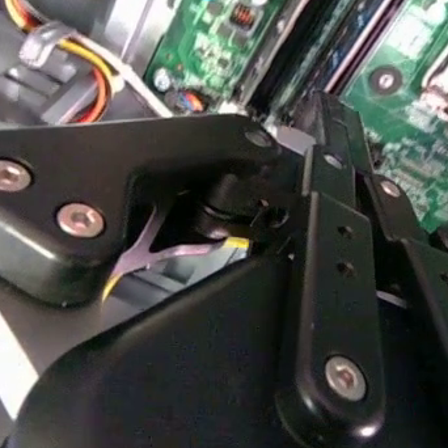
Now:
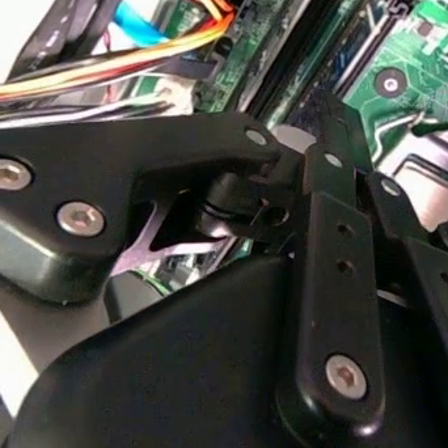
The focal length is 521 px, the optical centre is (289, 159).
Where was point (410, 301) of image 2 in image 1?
on the gripper
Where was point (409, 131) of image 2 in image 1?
out of view
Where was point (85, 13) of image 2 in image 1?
out of view
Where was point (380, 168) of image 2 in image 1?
out of view
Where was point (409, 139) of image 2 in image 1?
out of view
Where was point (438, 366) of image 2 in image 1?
on the gripper
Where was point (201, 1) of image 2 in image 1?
out of view
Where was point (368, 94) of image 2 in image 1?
out of view
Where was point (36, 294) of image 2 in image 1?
on the gripper
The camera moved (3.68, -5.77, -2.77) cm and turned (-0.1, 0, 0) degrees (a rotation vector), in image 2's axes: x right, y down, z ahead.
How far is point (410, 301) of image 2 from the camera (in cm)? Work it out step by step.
Match in image 1: it moves with the camera, so can't triangulate
Depth by eye ≈ 9.4 cm
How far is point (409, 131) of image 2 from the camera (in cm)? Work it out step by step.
Match in image 1: out of view, so can't triangulate
Depth by eye ≈ 19.5 cm
